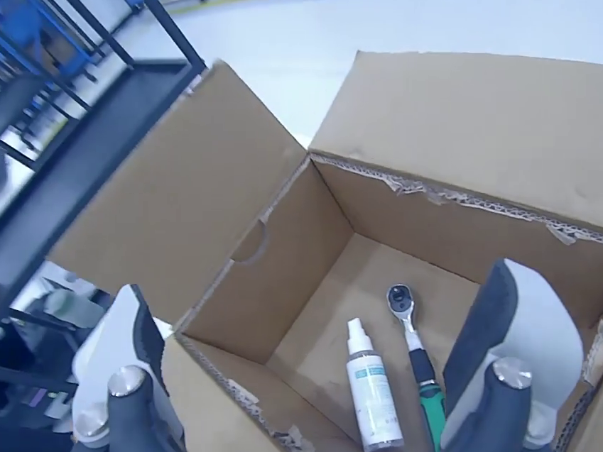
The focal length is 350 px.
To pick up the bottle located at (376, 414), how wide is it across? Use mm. 38 mm
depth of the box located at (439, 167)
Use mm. 281 mm
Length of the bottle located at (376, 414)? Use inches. 5.1 in
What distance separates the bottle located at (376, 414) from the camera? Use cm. 33.0 cm
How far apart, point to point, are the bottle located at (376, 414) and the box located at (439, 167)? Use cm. 23.4 cm
